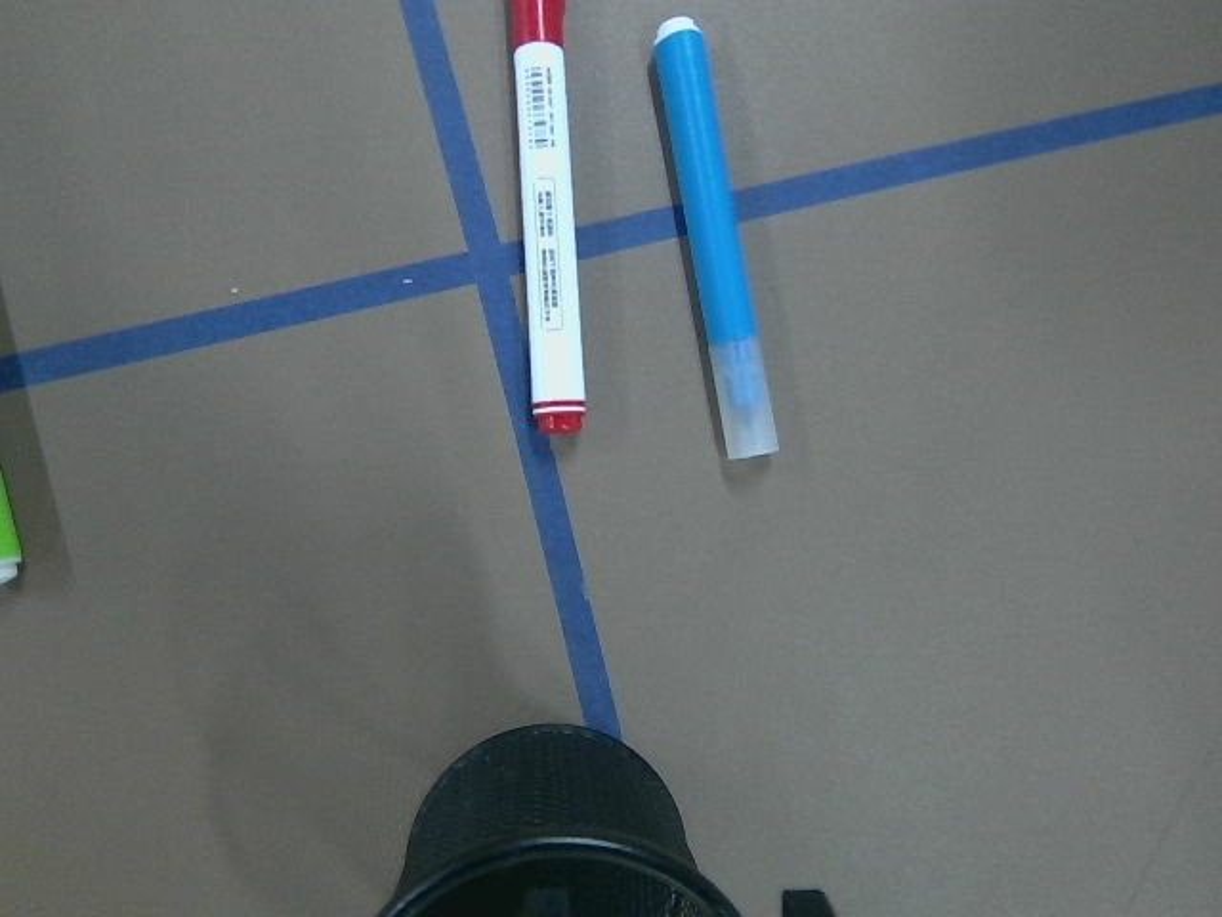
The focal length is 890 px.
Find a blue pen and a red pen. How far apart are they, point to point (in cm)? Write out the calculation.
Blue pen: at (718, 249), depth ≈ 26.4 cm
Red pen: at (543, 230), depth ≈ 25.7 cm
Gap in the image plane ≈ 5.2 cm
Depth gap = 26.4 - 25.7 = 0.7 cm
Distance = sqrt(gap in the image plane^2 + depth gap^2) = sqrt(5.2^2 + 0.7^2) = 5.2 cm
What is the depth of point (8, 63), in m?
0.257
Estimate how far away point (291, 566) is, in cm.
25.9
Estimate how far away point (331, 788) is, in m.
0.258
